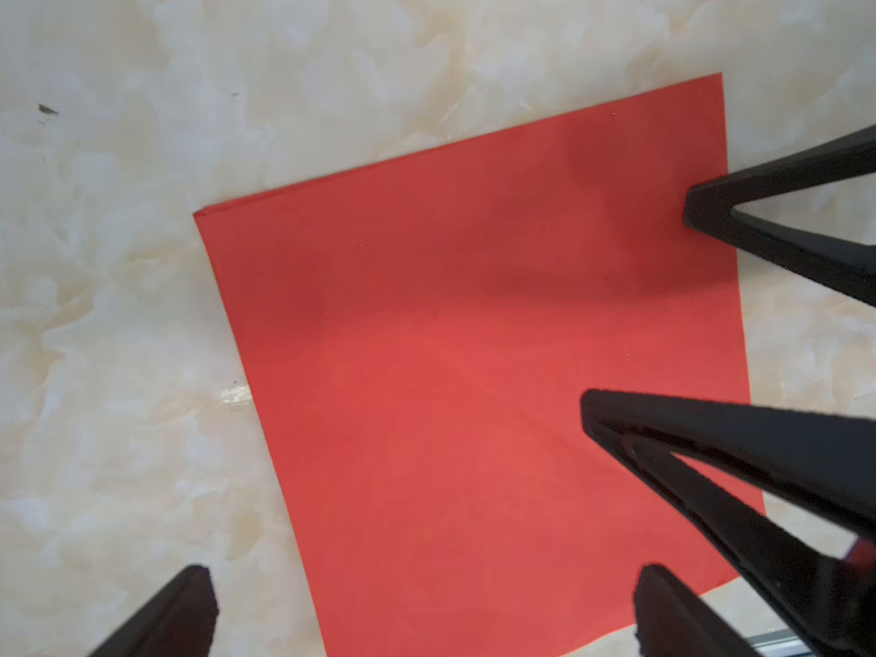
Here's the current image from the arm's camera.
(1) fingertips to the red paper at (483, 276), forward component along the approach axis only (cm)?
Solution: Around 10.4 centimeters
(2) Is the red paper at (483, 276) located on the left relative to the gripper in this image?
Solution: No
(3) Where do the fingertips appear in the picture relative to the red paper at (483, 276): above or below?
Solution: Below
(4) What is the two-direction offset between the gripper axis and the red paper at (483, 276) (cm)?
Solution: 2.0 centimeters to the right / 2.4 centimeters up
